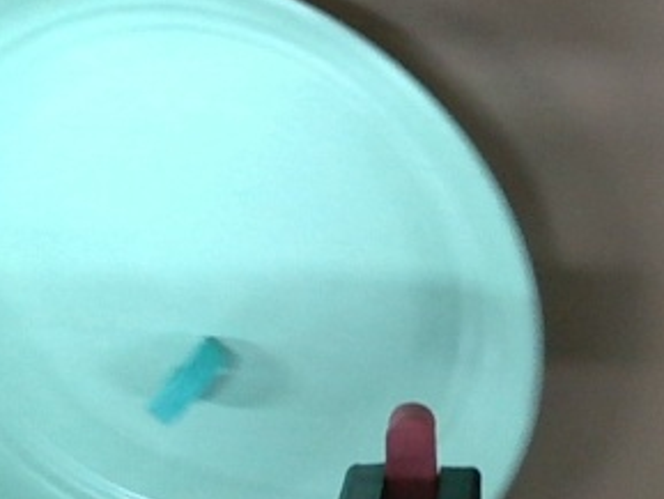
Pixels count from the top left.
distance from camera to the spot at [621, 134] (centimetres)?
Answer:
About 22 cm.
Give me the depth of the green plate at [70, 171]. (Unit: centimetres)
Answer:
26 cm from the camera.
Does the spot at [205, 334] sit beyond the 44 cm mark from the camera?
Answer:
no
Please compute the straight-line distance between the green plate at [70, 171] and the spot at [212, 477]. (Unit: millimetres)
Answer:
103 mm
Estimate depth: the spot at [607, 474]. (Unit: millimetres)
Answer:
It's 263 mm away.
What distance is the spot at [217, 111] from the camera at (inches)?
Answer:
Estimated at 9 in.
